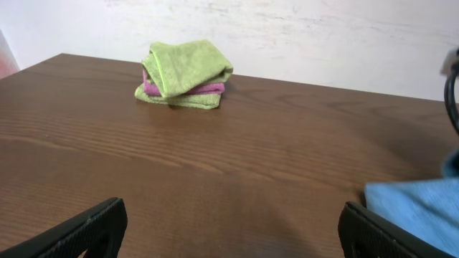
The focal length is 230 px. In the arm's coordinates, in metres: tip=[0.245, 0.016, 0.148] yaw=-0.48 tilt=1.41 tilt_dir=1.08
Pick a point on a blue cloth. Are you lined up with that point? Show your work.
Blue cloth: pixel (418, 204)
Spot straight below the gripper: below the image
Gap right in the image ≈ 0.255 m
Gap up in the image ≈ 0.132 m
Image right, in the arm's axes = (cos(yaw), sin(yaw)) = (cos(-0.48), sin(-0.48)) = (0.887, -0.462)
Image up, in the arm's axes = (-sin(yaw), cos(yaw)) = (0.462, 0.887)
Move = gap right * image right + gap up * image up = 0.255 * (0.887, -0.462) + 0.132 * (0.462, 0.887) = (0.287, -0.001) m
Goal = tip + move = (0.245, 0.016) + (0.287, -0.001) = (0.532, 0.015) m
Length of the move = sqrt(0.287^2 + (-0.001)^2) = 0.287 m
Lined up (within 0.02 m)? 0.287 >= 0.02, so no
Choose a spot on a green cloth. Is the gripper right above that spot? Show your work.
Green cloth: pixel (206, 101)
Spot straight below the gripper: below the image
Gap right in the image ≈ -0.041 m
Gap up in the image ≈ 0.348 m
Image right, in the arm's axes = (cos(yaw), sin(yaw)) = (cos(-0.48), sin(-0.48)) = (0.887, -0.462)
Image up, in the arm's axes = (-sin(yaw), cos(yaw)) = (0.462, 0.887)
Move = gap right * image right + gap up * image up = -0.041 * (0.887, -0.462) + 0.348 * (0.462, 0.887) = (0.124, 0.328) m
Goal = tip + move = (0.245, 0.016) + (0.124, 0.328) = (0.369, 0.344) m
Length of the move = sqrt(0.124^2 + 0.328^2) = 0.351 m
Lined up (within 0.02 m)? 0.351 >= 0.02, so no
